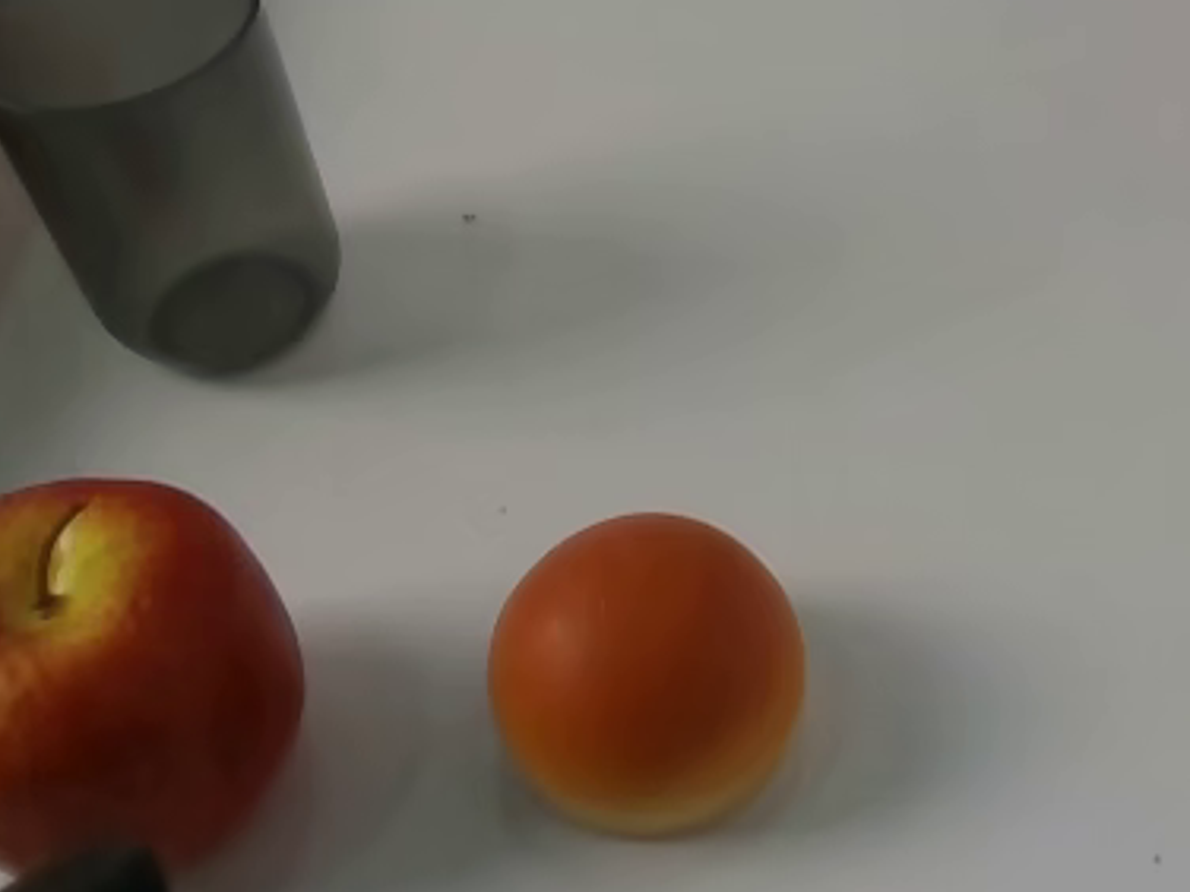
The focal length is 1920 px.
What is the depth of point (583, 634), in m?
0.39
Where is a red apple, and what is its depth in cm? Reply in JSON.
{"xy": [83, 678], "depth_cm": 36.6}
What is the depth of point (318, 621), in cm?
45.8
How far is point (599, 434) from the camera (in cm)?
49.4
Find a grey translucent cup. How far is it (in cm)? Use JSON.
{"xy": [118, 61], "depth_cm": 49.2}
